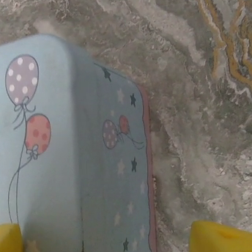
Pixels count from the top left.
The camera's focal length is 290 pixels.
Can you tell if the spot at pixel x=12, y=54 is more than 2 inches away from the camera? Yes
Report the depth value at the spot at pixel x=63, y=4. 7.2 inches
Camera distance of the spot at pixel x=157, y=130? 6.0 inches
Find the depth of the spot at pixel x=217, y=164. 5.5 inches
